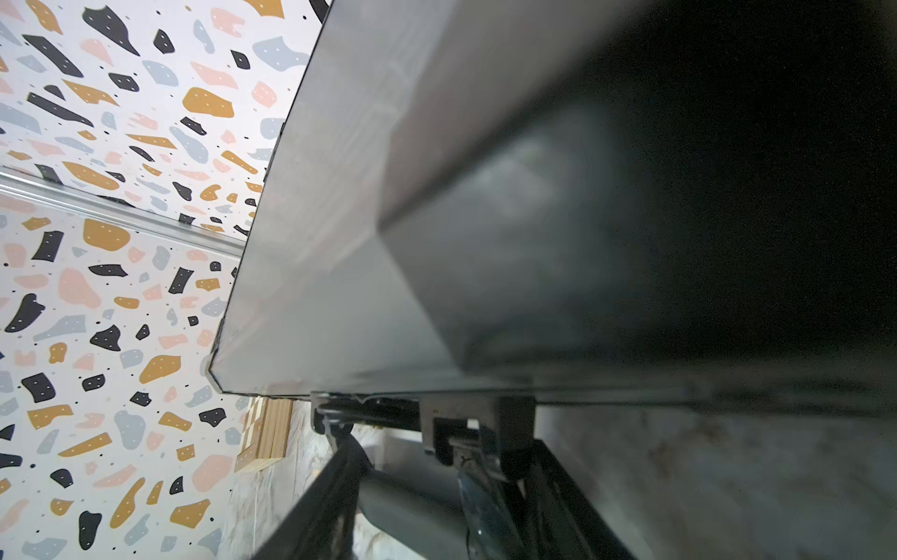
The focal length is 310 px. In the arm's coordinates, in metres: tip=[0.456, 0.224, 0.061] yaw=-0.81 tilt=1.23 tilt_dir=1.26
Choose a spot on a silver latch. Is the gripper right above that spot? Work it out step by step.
Silver latch: at (456, 431)
Spot straight below the gripper: (454, 457)
Offset right in the image ≈ 0.002 m
Offset up in the image ≈ 0.006 m
Image right, in the arm's axes = (cos(yaw), sin(yaw)) = (cos(-0.81), sin(-0.81)) = (0.689, -0.724)
Image up, in the arm's axes = (-sin(yaw), cos(yaw)) = (0.724, 0.689)
Move = offset right · image right + offset up · image up = 0.002 · (0.689, -0.724) + 0.006 · (0.724, 0.689) = (0.006, 0.003) m
New position = tip + move = (0.456, 0.224) + (0.006, 0.003) = (0.462, 0.227) m
Length of the move = √(0.006² + 0.003²) = 0.007 m
Lined up (within 0.02 m)? 0.007 < 0.02, so yes
